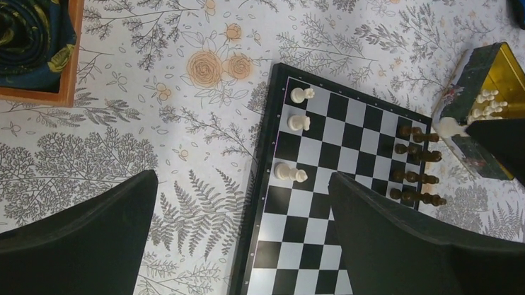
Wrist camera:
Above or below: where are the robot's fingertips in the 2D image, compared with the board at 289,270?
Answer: Above
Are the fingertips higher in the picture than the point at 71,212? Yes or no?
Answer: Yes
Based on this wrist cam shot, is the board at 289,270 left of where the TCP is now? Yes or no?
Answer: No
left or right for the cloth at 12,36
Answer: left
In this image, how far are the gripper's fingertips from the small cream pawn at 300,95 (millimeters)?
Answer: 220
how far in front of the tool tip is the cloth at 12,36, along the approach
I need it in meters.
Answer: 0.121
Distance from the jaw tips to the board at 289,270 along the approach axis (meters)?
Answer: 0.031
